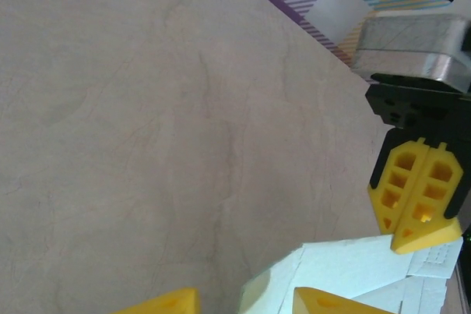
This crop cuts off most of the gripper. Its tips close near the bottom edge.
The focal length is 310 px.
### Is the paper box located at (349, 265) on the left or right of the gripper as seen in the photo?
Right

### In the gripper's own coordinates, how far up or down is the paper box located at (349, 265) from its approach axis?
Down by 1.1 inches

